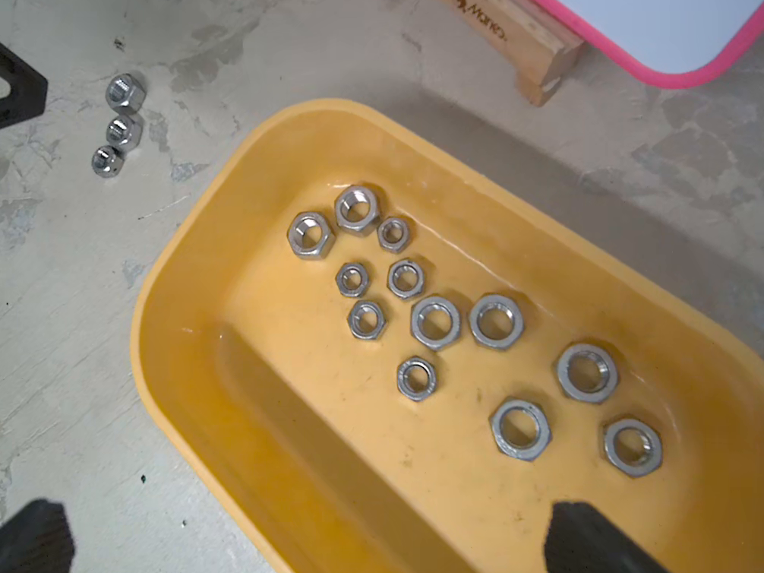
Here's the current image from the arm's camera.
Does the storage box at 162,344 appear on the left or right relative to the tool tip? left
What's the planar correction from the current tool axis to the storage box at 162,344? 7.4 cm left / 6.9 cm down
